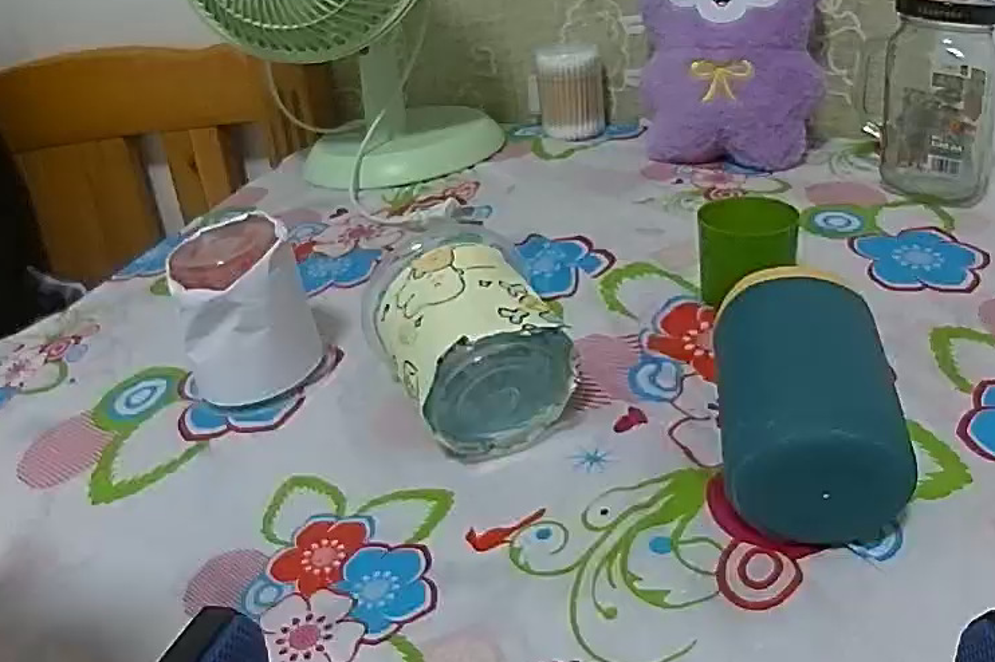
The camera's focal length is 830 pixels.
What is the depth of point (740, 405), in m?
0.276
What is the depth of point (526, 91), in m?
0.721
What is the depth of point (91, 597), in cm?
26.3
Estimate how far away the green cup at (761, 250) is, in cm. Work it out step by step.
True size ≈ 4.9 cm
Edge pixels: (698, 253), (796, 249)
Size in the image = √((796 - 698)² + (253 - 249)²) = 98 px
Distance = focal length · true size / size in the image = 830 · 4.9 / 98 = 41.5 cm
